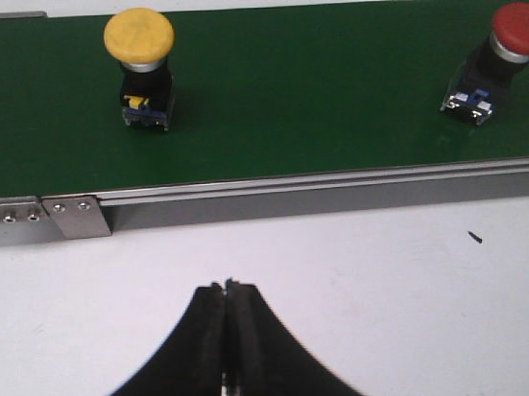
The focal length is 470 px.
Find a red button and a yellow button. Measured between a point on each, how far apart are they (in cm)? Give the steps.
Red button: at (511, 21), depth ≈ 28.4 cm
Yellow button: at (139, 35), depth ≈ 26.6 cm
Offset in the image plane ≈ 22.0 cm
Depth offset = 28.4 − 26.6 = 1.8 cm
Total distance = √(offset in the image plane² + depth offset²) = √(22.0² + 1.8²) = 22.1 cm
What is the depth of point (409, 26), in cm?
37.5
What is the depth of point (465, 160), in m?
0.323
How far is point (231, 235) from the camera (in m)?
0.369
